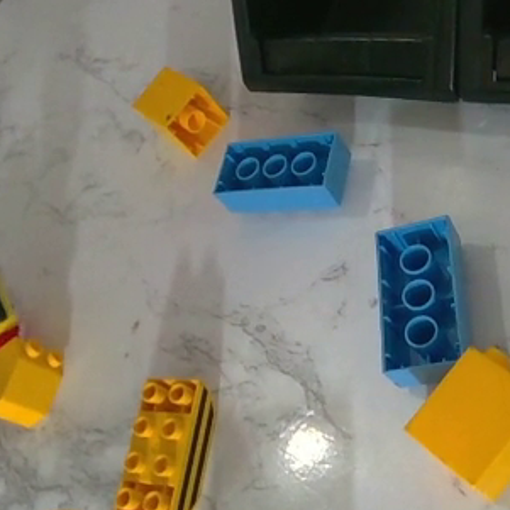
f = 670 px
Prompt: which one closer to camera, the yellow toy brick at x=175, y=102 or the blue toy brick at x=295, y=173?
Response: the blue toy brick

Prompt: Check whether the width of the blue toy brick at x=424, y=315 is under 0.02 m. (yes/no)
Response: no

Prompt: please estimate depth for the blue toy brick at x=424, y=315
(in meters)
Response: approx. 0.26 m

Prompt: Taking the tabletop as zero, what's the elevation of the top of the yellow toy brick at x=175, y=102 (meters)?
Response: approx. 0.03 m

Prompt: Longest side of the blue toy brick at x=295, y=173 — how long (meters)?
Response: approx. 0.07 m

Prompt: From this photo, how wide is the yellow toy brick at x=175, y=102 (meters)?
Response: approx. 0.05 m

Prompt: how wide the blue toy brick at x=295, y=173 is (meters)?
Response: approx. 0.04 m

